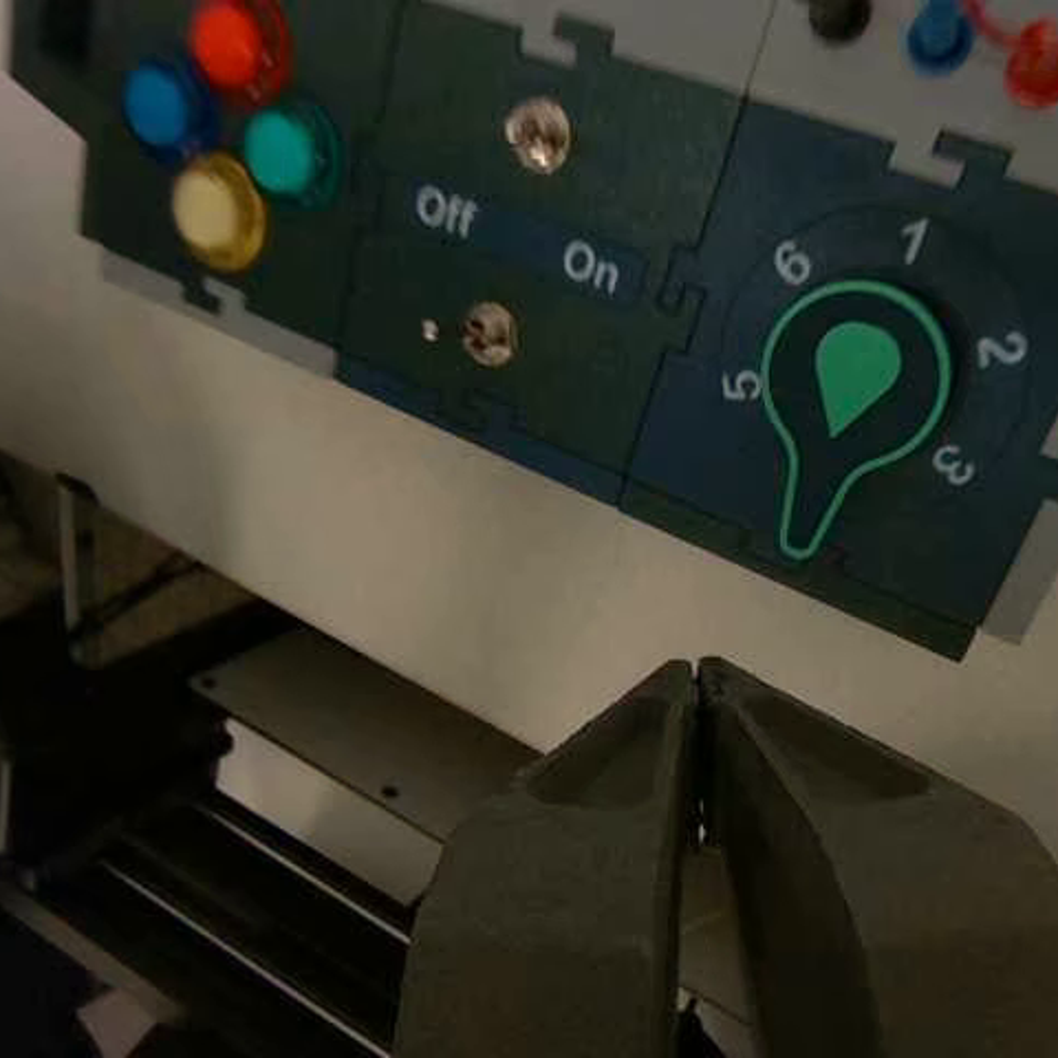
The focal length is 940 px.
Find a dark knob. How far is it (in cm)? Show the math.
Position in the image: (854, 382)
Opposite edges: (766, 344), (890, 463)
Apparent size = sqrt((890 - 766)^2 + (463 - 344)^2) = 172 px
True size: about 3.8 cm
Depth = focal length * true size / apparent size = 940 * 3.8 / 172 = 20.8 cm
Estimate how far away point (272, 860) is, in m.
0.458
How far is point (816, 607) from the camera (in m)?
0.336
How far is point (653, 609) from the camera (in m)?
0.361
